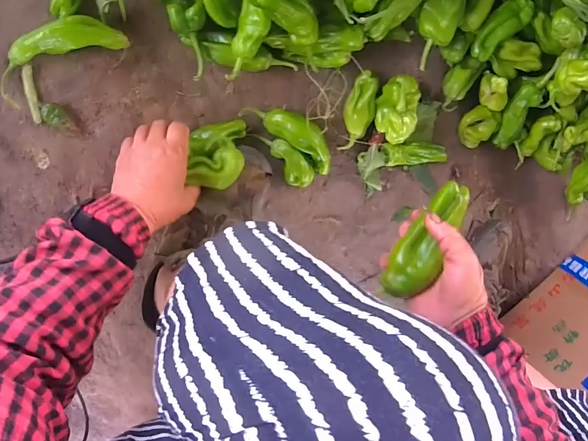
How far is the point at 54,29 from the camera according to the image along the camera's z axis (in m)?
0.364

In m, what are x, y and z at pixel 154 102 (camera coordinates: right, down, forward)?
(-0.156, -0.132, 0.450)

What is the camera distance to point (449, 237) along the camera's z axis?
346mm

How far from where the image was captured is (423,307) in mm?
373

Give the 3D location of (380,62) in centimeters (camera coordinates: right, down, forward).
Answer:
(11.1, -19.3, 49.7)

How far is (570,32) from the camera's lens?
0.403m

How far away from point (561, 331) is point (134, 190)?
0.662 meters

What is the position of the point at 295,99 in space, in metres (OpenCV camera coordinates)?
(0.004, -0.146, 0.505)

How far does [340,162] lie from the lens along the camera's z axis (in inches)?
21.45

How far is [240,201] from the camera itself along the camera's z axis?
47.7 cm

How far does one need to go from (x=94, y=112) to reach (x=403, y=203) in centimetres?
42.0

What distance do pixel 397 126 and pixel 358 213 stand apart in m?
0.150

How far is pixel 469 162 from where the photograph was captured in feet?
1.980

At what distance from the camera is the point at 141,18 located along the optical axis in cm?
41.3

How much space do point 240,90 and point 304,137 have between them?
9.7cm

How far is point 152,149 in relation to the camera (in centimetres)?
39.9

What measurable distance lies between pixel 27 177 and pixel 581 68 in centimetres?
69.3

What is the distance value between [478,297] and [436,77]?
1.062 feet
